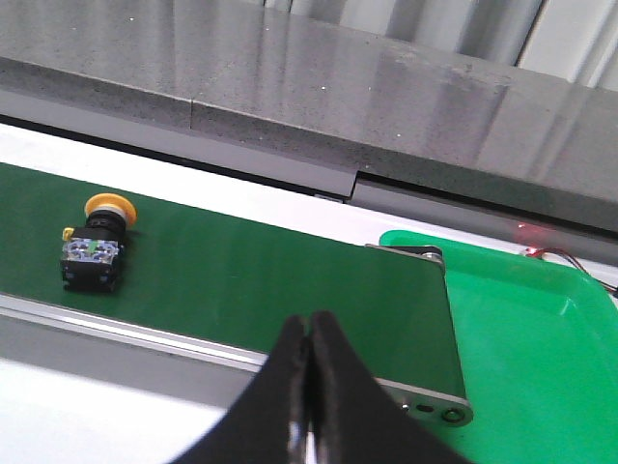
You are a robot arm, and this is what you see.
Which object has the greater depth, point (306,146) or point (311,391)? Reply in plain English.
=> The more distant is point (306,146).
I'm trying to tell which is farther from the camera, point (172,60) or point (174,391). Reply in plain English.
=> Point (172,60), I'd say.
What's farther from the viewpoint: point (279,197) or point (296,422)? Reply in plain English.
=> That would be point (279,197).
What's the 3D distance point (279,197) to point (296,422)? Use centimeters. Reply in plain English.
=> I get 55.3 cm.
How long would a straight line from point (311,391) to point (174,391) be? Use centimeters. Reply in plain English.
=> Approximately 31.2 cm.
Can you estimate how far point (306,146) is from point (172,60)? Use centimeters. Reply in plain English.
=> 25.1 cm or so.
